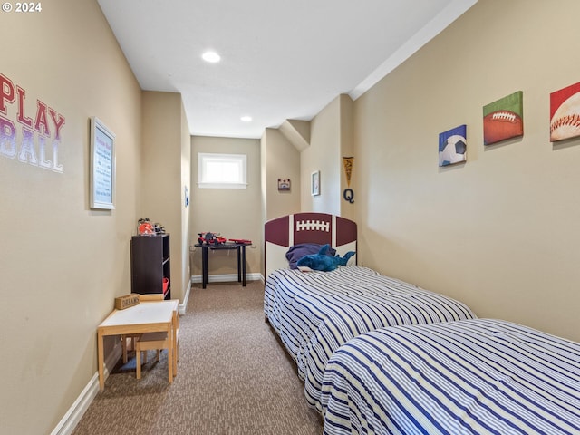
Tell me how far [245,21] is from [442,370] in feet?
7.93

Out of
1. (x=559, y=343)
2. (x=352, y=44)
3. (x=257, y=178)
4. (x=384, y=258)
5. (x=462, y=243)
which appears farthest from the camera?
(x=257, y=178)

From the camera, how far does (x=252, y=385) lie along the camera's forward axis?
2.00 meters

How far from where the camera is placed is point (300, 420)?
165 centimetres

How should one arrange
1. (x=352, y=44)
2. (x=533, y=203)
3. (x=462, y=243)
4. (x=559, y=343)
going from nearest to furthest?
(x=559, y=343)
(x=533, y=203)
(x=462, y=243)
(x=352, y=44)

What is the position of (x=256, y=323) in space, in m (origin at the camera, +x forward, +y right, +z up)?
(3.22, -0.36, -1.15)

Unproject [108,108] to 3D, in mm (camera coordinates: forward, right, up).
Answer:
(2191, -1342, 807)

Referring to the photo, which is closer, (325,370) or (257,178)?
(325,370)

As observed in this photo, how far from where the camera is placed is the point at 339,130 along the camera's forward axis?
3.55 metres

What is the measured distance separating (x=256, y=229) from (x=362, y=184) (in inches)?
102

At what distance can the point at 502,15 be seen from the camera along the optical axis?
67.9 inches

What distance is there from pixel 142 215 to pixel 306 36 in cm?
241

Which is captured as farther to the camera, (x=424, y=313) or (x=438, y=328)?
(x=424, y=313)

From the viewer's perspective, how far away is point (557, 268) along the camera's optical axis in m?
1.47

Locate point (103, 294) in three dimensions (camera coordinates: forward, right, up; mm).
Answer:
(2061, -1294, -538)

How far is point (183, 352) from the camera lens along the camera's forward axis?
8.21 ft

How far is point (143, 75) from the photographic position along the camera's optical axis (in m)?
2.97

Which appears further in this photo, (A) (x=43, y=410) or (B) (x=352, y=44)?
(B) (x=352, y=44)

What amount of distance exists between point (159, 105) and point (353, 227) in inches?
103

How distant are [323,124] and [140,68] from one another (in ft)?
7.36

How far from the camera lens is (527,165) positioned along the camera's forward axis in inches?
62.9

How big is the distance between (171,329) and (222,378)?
1.63ft

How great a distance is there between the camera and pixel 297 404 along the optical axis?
1789 mm
